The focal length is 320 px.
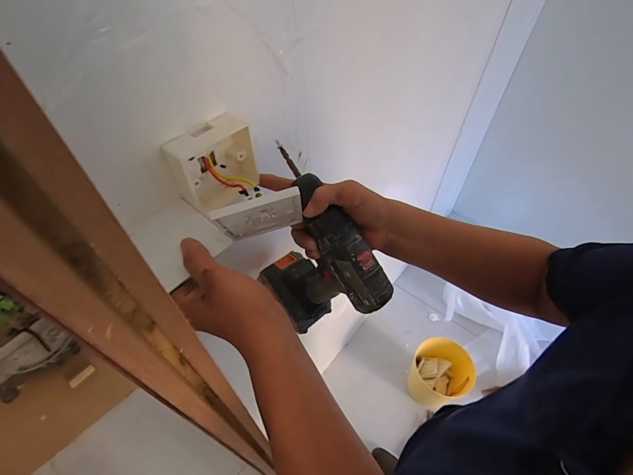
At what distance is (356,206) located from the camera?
354mm

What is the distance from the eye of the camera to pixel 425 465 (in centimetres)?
38.1

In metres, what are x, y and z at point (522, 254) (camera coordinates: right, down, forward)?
(0.256, 0.021, 0.403)

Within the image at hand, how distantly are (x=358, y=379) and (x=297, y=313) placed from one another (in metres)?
1.058

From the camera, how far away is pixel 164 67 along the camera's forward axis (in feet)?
0.922

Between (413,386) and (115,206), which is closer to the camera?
(115,206)

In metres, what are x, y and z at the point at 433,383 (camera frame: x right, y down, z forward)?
(0.467, 0.584, 1.297)

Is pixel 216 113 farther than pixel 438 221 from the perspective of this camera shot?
No

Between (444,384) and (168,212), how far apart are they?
135.9cm

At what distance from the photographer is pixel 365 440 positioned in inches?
50.75

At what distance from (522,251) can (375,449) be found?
3.838 ft

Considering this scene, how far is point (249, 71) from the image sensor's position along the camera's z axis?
0.349 m

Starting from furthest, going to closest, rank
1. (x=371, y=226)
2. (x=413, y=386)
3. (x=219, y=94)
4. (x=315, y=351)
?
(x=315, y=351) > (x=413, y=386) > (x=371, y=226) > (x=219, y=94)

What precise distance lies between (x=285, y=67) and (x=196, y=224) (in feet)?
0.691

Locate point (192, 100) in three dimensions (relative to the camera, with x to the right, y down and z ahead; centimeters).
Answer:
(-12.1, -13.3, 31.5)

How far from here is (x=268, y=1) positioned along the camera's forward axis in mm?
320

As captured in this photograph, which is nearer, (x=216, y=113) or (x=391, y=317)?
(x=216, y=113)

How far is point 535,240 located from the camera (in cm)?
40.8

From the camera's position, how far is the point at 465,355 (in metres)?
1.270

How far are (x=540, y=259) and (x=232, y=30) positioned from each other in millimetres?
429

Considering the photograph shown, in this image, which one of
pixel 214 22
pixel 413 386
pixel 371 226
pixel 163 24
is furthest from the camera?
pixel 413 386

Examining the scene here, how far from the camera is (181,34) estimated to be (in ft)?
0.914

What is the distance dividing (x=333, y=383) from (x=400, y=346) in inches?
14.84
